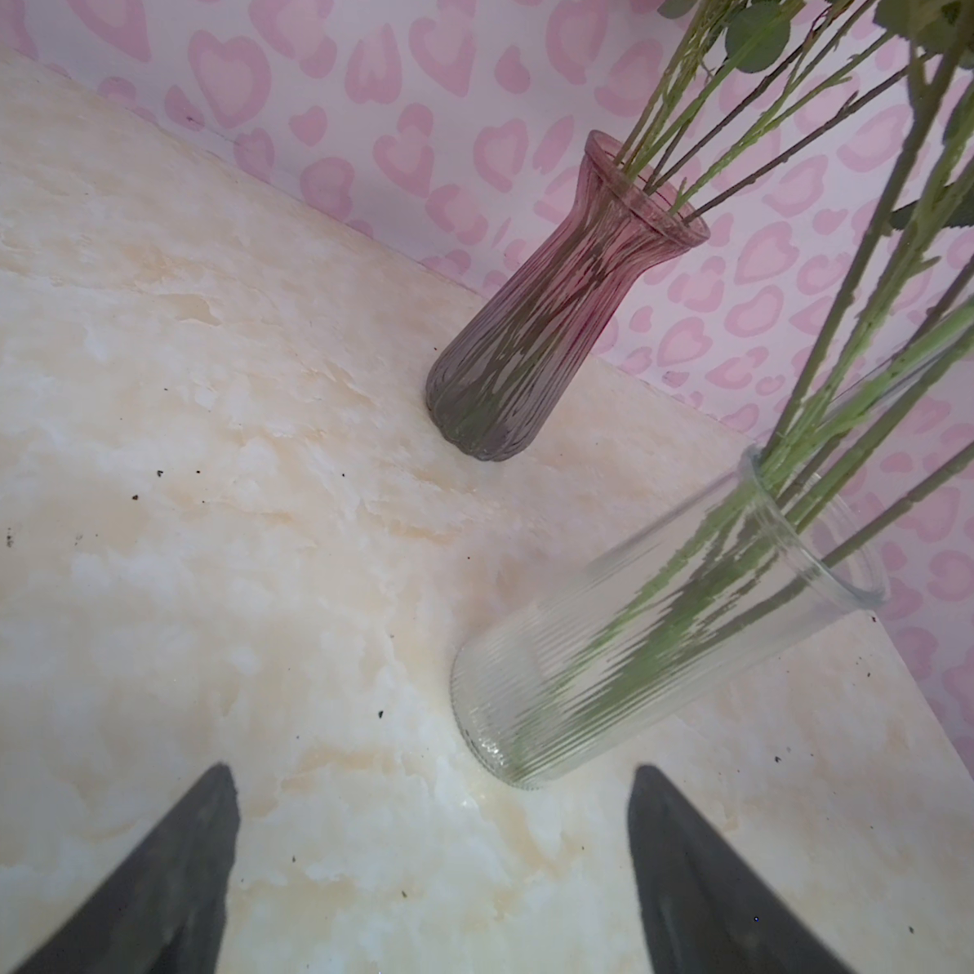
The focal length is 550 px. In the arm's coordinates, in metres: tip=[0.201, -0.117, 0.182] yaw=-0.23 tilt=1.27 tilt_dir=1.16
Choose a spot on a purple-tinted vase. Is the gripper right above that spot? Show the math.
Purple-tinted vase: pixel (505, 370)
Going straight down, the gripper lands at: (186, 930)
Error right in the picture ≈ 0.123 m
Error up in the picture ≈ 0.308 m
Picture right, in the arm's axes = (cos(yaw), sin(yaw)) = (cos(-0.23), sin(-0.23)) = (0.974, -0.228)
Picture up, in the arm's axes = (-sin(yaw), cos(yaw)) = (0.228, 0.974)
Move = error right * picture right + error up * picture up = 0.123 * (0.974, -0.228) + 0.308 * (0.228, 0.974) = (0.190, 0.272) m
Target = tip + move = (0.201, -0.117) + (0.190, 0.272) = (0.391, 0.155) m
Distance to move = sqrt(0.190^2 + 0.272^2) = 0.332 m
Lined up (within 0.02 m)? 0.332 >= 0.02, so no
